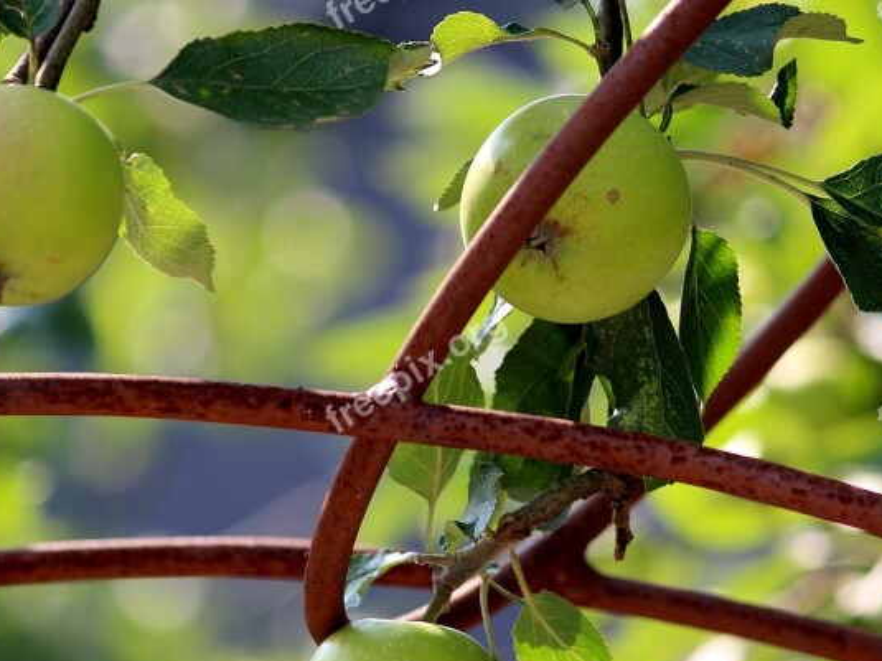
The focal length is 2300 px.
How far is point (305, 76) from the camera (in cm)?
60.1
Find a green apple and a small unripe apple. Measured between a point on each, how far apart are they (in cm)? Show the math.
Green apple: pixel (9, 195), depth ≈ 56.3 cm
Small unripe apple: pixel (587, 216), depth ≈ 62.3 cm
Gap in the image plane ≈ 14.5 cm
Depth gap = 62.3 − 56.3 = 6.0 cm
Straight-line distance = √(gap in the image plane² + depth gap²) = √(14.5² + 6.0²) = 15.7 cm
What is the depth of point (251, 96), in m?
0.60
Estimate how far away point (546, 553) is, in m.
0.72
